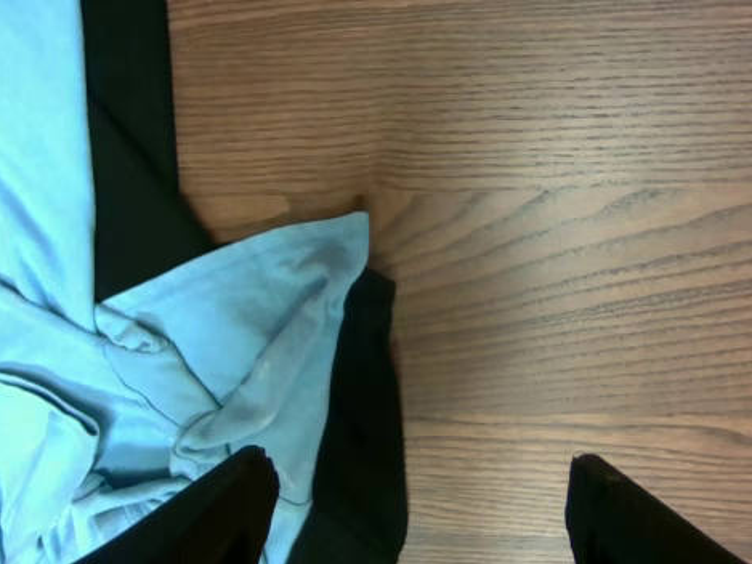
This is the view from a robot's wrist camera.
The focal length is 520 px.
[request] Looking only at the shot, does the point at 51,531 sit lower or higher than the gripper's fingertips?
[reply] Lower
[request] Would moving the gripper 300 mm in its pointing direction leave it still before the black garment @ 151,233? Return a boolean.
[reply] False
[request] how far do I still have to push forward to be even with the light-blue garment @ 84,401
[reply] Approximately 155 mm
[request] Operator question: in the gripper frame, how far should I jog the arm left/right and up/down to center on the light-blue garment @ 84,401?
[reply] Left: 183 mm; down: 106 mm
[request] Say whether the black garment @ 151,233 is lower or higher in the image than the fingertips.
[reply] Higher
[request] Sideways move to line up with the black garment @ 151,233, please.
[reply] Left: 138 mm
